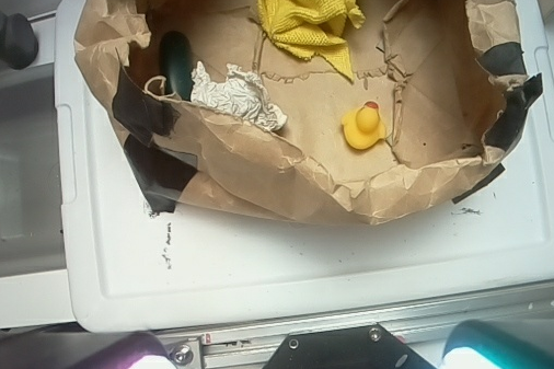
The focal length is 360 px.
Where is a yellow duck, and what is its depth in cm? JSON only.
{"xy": [364, 128], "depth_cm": 26.9}
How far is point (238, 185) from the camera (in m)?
0.198
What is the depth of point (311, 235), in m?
0.285
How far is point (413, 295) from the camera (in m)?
0.279
